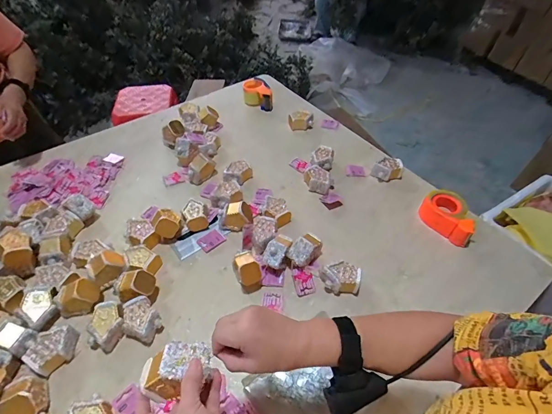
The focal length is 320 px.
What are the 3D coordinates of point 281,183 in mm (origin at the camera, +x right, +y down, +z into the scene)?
(15, -69, 929)

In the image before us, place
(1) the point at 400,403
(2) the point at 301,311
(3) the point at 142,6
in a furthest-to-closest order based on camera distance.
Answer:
(3) the point at 142,6
(2) the point at 301,311
(1) the point at 400,403

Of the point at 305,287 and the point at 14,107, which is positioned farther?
the point at 14,107

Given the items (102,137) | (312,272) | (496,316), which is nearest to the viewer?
(496,316)

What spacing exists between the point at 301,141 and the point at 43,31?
1.816 metres

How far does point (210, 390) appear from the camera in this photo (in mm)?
403

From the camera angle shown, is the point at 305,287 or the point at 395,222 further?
the point at 395,222

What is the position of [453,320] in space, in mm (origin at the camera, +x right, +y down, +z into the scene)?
(220, 141, 399)

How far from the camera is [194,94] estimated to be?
178.5 cm

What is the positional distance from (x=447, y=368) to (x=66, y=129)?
243.9cm

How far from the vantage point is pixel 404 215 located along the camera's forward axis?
33.99 inches

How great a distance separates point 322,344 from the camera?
0.377m

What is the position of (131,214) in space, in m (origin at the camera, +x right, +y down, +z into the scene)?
(-0.388, 0.020, 0.869)

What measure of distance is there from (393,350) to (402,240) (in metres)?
0.464

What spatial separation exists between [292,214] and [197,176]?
0.291 meters

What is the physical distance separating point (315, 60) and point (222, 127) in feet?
5.830

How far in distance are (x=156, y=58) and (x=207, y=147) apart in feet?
5.409

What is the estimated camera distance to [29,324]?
622 millimetres

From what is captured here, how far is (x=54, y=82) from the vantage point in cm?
198.5

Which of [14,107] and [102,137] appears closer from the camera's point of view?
[14,107]

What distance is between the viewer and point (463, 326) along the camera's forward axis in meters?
0.369

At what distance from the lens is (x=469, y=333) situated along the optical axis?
0.357 m

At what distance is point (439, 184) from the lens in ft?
6.930
